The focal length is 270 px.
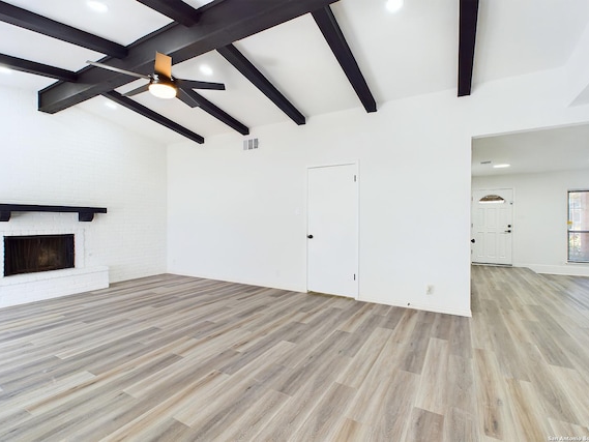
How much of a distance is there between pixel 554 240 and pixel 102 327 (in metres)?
9.32

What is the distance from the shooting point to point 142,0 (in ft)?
8.03

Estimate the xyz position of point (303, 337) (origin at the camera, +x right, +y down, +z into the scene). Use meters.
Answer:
(0.11, 1.26, 2.93)

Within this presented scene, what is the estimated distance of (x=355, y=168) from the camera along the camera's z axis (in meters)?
4.29

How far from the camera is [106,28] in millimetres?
3154

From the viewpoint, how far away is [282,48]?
323 cm

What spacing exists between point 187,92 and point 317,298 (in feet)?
11.3

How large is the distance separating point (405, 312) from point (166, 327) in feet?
10.0

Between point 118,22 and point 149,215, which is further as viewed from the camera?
point 149,215

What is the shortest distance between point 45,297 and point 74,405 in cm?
360

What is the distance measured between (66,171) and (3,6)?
2.93 metres

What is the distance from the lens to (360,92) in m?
3.62

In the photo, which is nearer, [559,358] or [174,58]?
[559,358]

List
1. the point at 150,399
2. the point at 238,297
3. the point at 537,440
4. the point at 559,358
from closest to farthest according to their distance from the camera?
the point at 537,440, the point at 150,399, the point at 559,358, the point at 238,297

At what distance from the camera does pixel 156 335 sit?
3.03m

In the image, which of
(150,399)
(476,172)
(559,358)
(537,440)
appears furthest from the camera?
(476,172)

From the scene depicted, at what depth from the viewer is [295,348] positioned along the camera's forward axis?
2699 mm

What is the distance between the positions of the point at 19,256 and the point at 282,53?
5224 millimetres

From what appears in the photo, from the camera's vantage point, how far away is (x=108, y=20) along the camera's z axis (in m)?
3.03

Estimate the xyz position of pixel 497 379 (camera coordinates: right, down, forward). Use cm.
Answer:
(161, 125, 210)

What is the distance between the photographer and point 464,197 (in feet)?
11.5

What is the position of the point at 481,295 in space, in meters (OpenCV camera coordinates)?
(3.13, 1.24, 4.43)
